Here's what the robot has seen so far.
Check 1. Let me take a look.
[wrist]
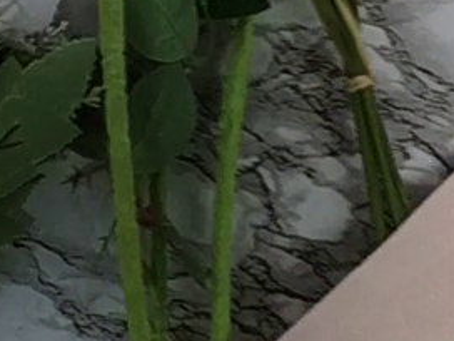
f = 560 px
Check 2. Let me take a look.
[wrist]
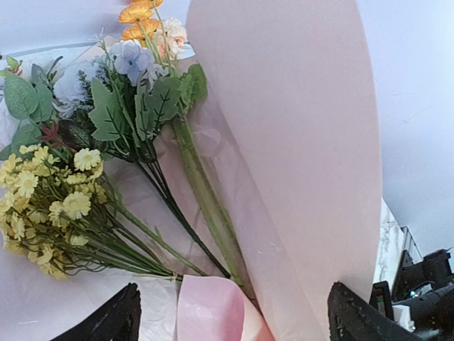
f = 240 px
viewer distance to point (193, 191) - 28.7 centimeters
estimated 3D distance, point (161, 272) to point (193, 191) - 10.7 centimeters
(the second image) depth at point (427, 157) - 52.2 centimeters
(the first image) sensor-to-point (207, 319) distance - 19.8 centimeters
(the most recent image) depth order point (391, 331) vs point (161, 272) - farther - point (161, 272)
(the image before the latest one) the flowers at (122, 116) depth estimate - 17.5 centimeters
